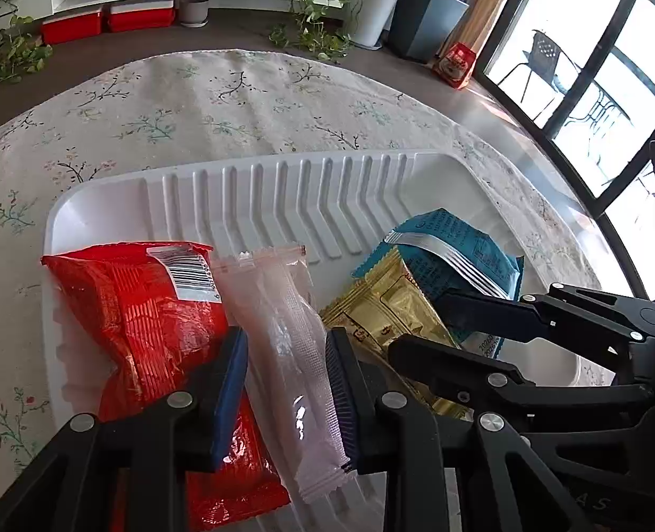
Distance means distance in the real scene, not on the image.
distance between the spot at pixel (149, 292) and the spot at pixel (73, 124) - 19.0 cm.
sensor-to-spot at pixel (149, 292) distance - 10.2 cm.
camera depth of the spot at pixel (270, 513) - 10.7 cm.
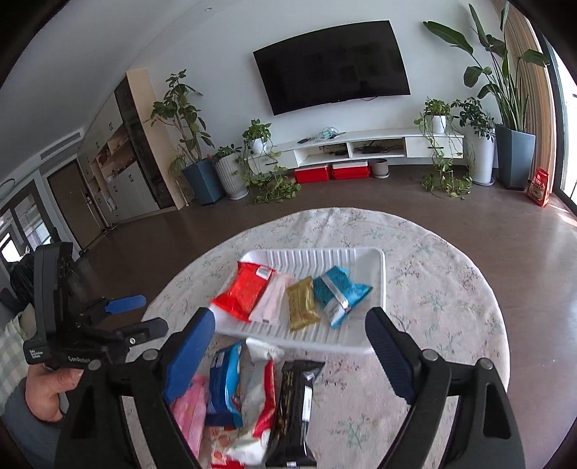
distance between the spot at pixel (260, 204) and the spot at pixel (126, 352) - 203.0 cm.
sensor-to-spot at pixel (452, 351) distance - 20.6 cm.
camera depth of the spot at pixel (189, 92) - 200.4 cm.
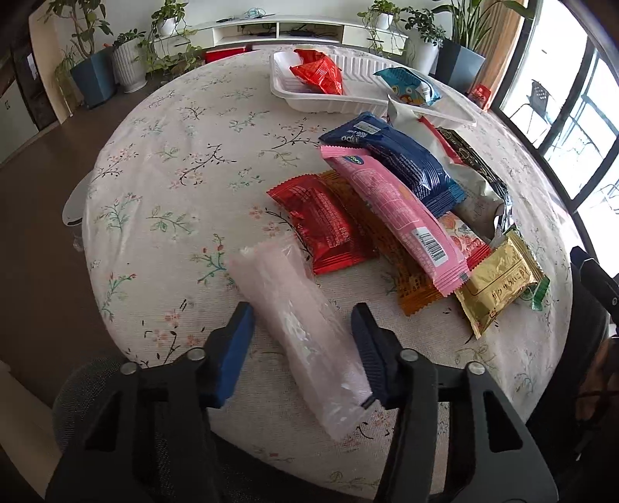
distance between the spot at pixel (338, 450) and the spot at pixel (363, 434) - 1.6 cm.
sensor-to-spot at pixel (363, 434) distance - 9.3 cm.
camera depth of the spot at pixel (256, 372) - 11.1 cm.
